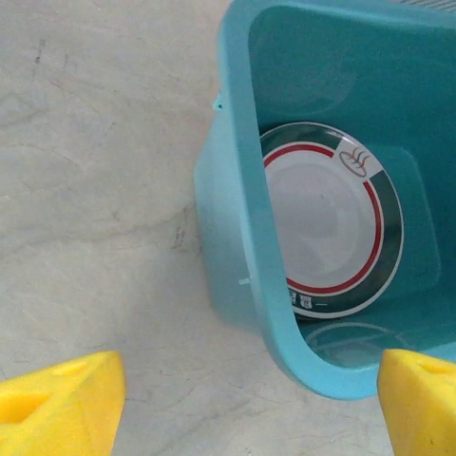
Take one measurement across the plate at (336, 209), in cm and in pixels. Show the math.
True size ≈ 18.0 cm
Edges: (320, 123), (356, 310)
Apparent size = sqrt((356 - 320)^2 + (310 - 123)^2) = 190 px
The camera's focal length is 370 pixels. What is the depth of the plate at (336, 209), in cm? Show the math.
Distance from the camera = focal length * true size / apparent size = 370 * 18.0 / 190 = 35.1 cm
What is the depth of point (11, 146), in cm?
31.0
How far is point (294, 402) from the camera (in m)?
0.353
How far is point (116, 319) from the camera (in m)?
0.312
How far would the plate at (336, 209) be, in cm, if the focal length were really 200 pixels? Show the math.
Distance from the camera = focal length * true size / apparent size = 200 * 18.0 / 190 = 18.9 cm
